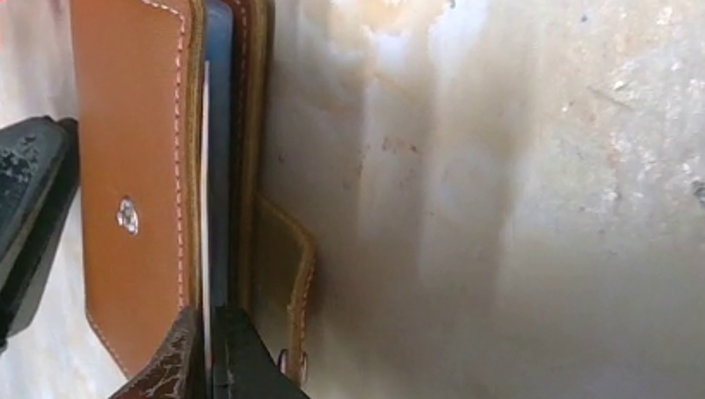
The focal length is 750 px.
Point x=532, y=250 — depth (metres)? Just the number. 0.102
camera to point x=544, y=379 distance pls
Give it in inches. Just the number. 4.1
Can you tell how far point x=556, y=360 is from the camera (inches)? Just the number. 4.0
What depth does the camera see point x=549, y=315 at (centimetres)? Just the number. 10.2
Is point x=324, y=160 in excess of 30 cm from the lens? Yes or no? No.
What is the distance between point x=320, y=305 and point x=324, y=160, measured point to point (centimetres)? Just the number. 2.9
